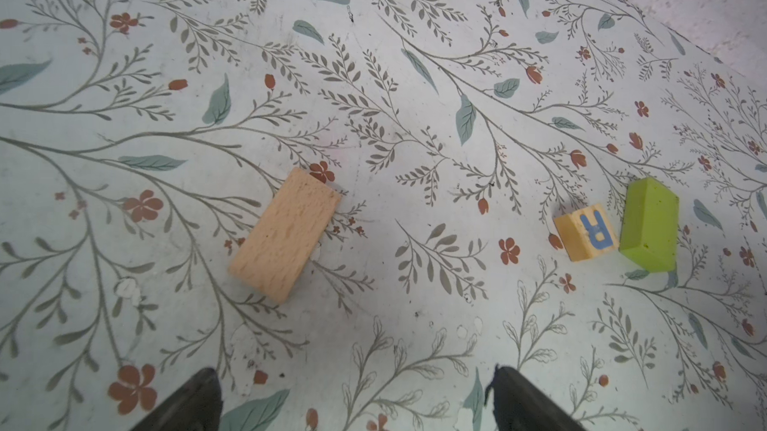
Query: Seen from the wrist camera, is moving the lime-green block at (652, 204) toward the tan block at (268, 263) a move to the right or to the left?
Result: left
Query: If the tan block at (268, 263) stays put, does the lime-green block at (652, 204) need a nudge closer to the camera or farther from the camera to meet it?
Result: closer
